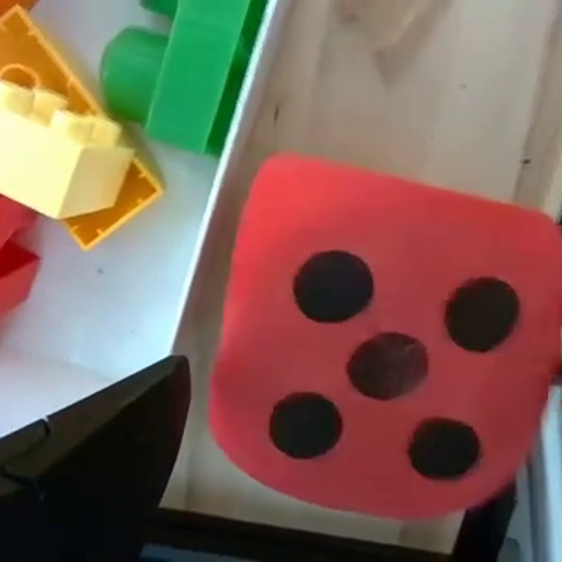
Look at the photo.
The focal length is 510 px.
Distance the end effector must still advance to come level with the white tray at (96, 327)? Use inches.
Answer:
2.7
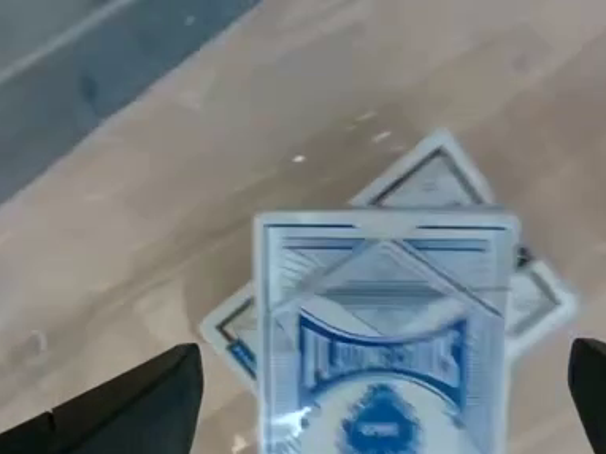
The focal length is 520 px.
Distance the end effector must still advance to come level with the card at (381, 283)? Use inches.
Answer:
0.8
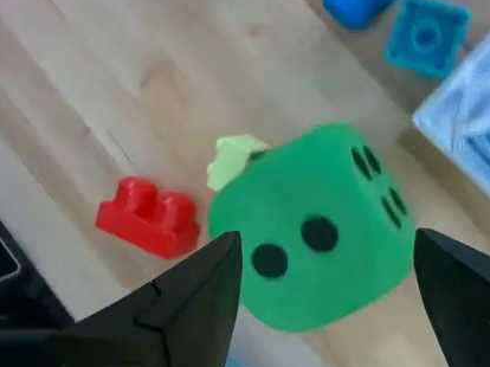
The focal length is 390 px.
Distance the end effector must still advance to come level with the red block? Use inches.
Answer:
5.4
